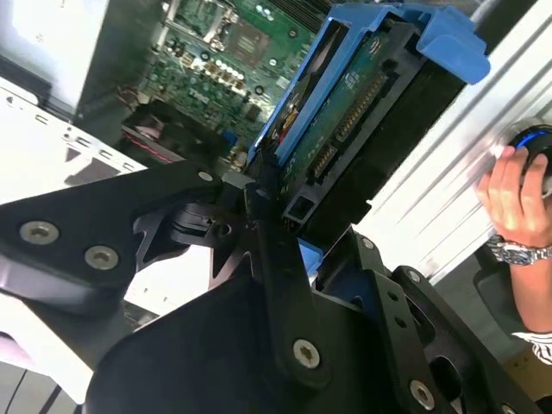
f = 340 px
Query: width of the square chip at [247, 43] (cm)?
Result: 4.2cm
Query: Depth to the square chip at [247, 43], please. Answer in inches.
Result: 15.4in
